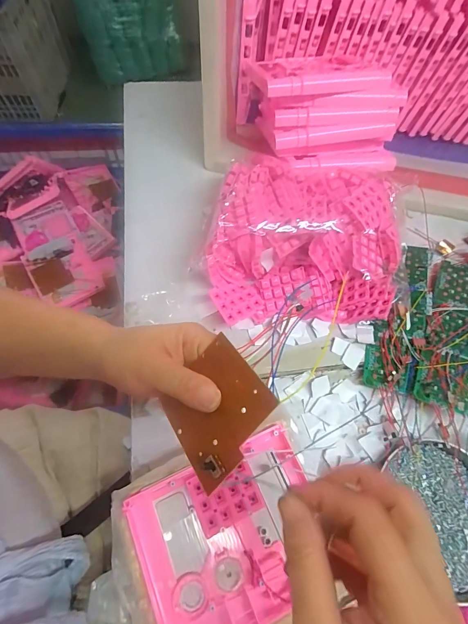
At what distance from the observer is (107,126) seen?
3.088 ft

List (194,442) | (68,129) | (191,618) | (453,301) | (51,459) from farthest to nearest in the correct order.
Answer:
(68,129) > (453,301) > (51,459) > (191,618) > (194,442)

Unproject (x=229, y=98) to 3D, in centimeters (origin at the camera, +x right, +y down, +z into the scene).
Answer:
(-0.7, -33.1, 50.8)

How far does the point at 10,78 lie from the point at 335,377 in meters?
1.777

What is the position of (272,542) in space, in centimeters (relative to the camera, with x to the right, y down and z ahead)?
(3.5, 20.9, 29.6)

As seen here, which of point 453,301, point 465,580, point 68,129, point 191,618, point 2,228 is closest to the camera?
point 191,618

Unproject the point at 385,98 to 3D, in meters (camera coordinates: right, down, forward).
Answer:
(0.195, -0.276, 0.423)

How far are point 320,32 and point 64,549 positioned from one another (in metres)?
0.700

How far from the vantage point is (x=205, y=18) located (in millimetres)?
412

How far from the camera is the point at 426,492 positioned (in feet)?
1.138

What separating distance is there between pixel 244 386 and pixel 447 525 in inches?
11.68

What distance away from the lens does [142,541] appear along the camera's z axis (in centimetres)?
29.0

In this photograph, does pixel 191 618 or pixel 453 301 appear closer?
pixel 191 618

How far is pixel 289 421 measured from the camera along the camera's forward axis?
0.347 meters

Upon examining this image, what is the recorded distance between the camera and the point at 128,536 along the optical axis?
28.4 cm

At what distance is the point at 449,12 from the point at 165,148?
0.439 meters

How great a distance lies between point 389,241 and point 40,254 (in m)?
0.728

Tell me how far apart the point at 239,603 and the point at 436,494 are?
0.227 metres

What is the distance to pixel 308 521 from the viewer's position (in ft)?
0.536

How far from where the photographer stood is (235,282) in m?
0.414

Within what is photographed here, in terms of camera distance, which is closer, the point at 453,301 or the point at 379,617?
the point at 379,617

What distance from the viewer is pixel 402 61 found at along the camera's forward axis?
0.493 meters

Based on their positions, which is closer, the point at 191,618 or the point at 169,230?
the point at 191,618
